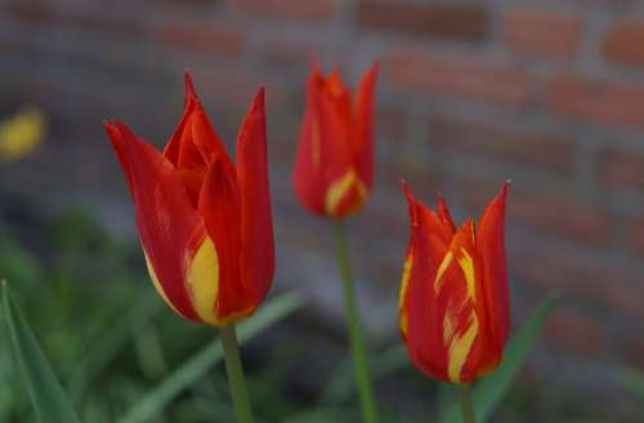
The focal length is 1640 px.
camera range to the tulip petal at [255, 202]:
48.4 centimetres.
